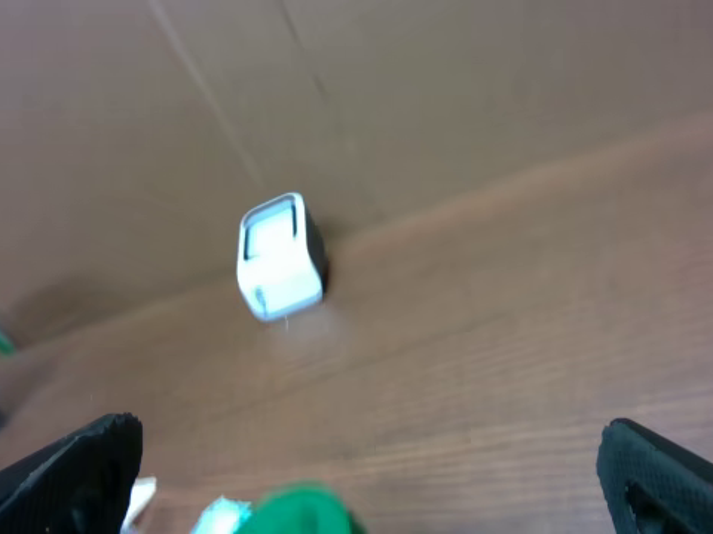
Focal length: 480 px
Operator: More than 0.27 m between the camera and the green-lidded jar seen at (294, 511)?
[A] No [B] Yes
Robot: [A]
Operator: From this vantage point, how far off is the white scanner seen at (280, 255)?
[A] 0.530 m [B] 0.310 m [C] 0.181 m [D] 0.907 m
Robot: [A]
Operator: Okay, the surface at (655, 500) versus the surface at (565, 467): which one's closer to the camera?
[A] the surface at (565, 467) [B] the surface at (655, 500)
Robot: [B]
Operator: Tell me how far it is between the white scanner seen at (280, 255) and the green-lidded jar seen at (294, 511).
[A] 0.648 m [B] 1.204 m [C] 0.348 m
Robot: [C]
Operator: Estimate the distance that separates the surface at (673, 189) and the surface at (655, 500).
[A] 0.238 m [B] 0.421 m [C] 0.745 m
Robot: [B]
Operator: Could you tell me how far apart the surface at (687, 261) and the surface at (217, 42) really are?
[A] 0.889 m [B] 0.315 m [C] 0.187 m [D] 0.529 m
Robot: [D]
